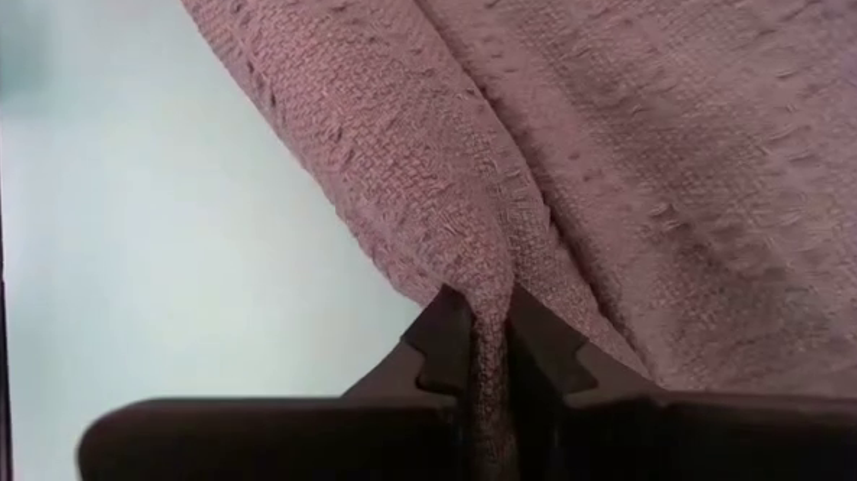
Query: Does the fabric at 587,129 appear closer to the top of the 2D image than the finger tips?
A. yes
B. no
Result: A. yes
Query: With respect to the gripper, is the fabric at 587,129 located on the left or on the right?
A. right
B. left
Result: A. right
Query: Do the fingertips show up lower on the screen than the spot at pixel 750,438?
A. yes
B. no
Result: B. no
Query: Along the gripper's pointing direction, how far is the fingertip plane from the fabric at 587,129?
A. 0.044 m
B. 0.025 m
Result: A. 0.044 m
